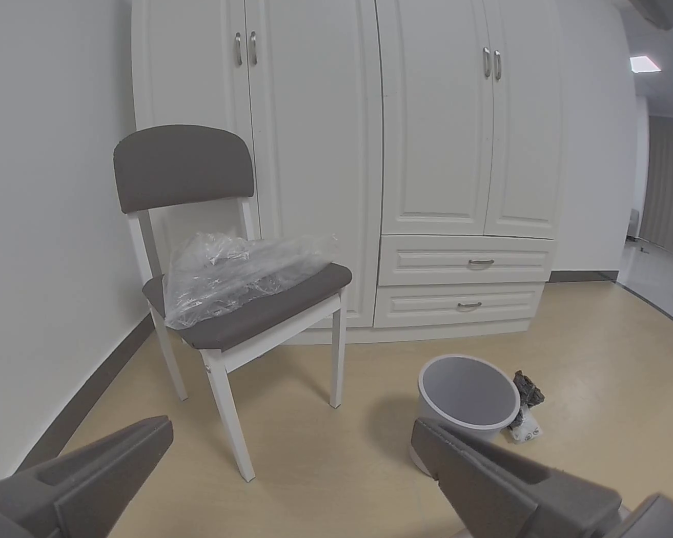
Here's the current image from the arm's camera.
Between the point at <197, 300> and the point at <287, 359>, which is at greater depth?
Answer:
It would be the point at <287, 359>.
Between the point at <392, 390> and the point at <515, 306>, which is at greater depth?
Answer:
It would be the point at <515, 306>.
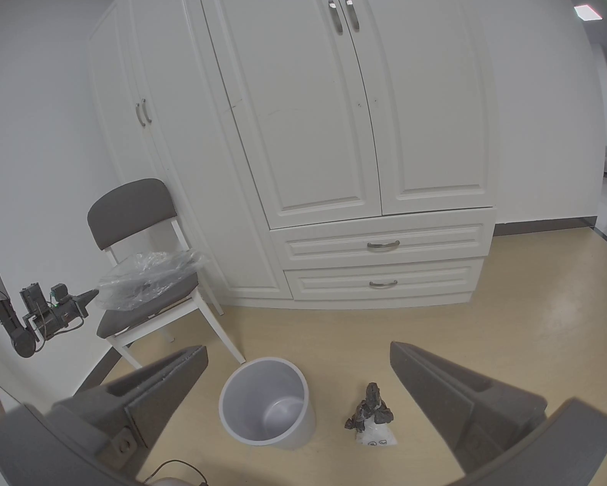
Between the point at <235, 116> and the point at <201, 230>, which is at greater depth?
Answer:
It would be the point at <201, 230>.
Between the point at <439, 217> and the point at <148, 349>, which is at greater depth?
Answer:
It would be the point at <148, 349>.
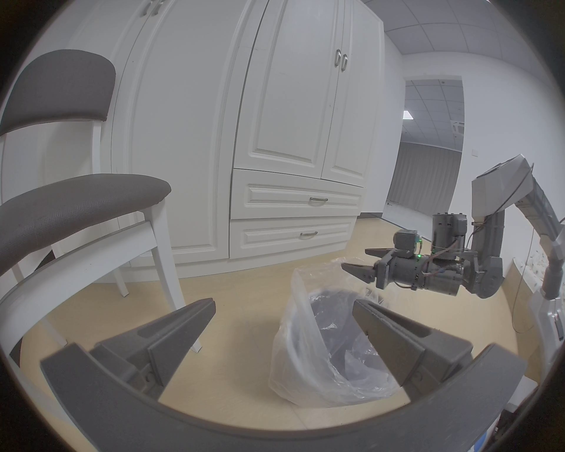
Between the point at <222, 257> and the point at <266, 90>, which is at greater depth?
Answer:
It would be the point at <222, 257>.
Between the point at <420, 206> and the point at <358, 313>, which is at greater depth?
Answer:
It would be the point at <420, 206>.
